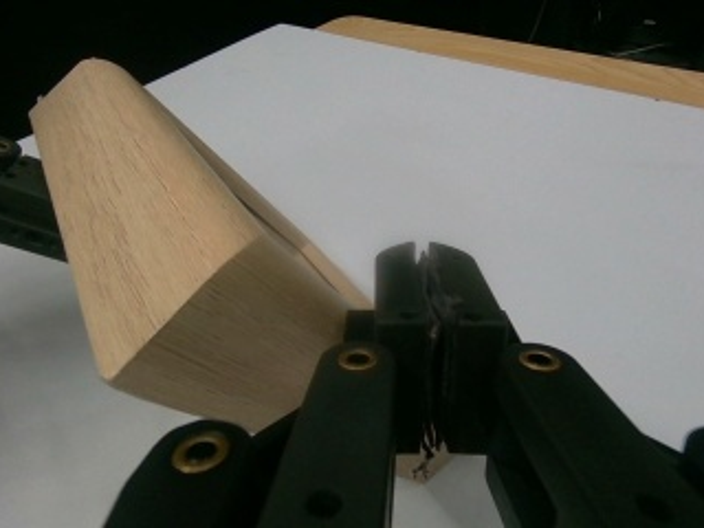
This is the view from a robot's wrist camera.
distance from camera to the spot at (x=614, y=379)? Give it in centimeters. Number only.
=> 17
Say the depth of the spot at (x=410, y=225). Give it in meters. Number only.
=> 0.25
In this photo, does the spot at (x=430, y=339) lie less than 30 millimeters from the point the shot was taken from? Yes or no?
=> No.
